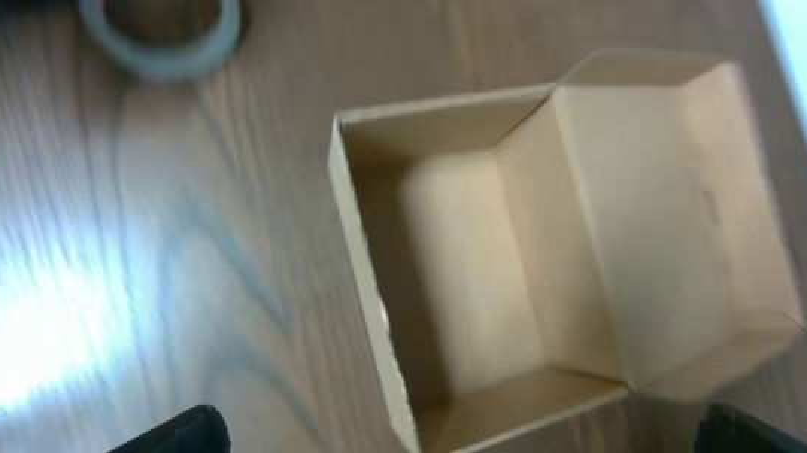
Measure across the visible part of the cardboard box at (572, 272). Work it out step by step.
Physical size ~ 19.0 cm
Opposite edges: (527, 88), (605, 402)
Size in the image = sqrt((605 - 527)**2 + (402 - 88)**2) = 324 px
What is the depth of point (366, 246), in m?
0.267
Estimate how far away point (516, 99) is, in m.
0.284
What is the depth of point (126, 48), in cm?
31.4
